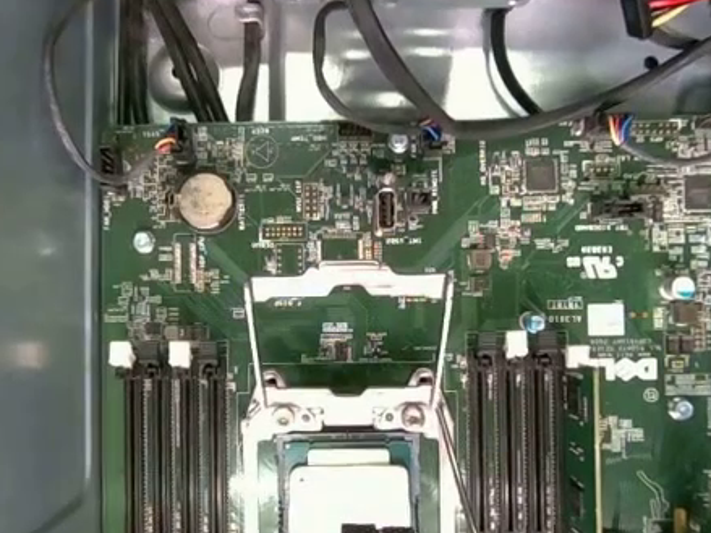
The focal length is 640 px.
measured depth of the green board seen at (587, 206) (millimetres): 239
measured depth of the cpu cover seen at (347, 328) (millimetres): 234
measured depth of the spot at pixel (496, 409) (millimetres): 230
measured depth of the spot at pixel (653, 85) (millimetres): 229
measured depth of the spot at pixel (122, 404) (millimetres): 229
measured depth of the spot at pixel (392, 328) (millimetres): 235
